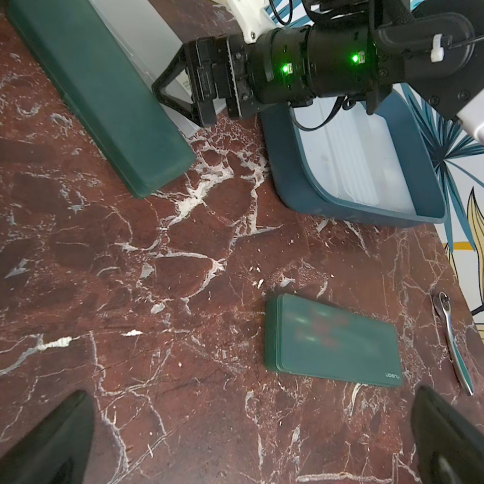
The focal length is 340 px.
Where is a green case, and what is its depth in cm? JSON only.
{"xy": [106, 94], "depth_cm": 30.7}
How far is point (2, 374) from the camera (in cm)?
21.6
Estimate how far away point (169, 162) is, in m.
0.320
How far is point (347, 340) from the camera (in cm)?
38.2
